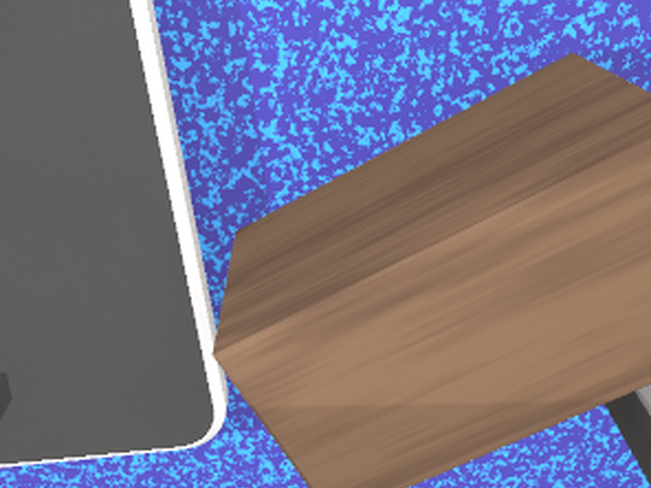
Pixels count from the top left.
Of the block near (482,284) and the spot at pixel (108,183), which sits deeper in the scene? The spot at pixel (108,183)
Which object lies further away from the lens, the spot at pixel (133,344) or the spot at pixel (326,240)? The spot at pixel (133,344)
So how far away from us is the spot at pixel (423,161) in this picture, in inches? ~4.5in
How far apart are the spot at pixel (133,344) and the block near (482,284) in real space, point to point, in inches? ~2.7in
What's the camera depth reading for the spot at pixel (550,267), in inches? ~3.5in
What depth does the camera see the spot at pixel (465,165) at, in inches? ~4.1in
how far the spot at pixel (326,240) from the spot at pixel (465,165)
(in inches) ~0.9in
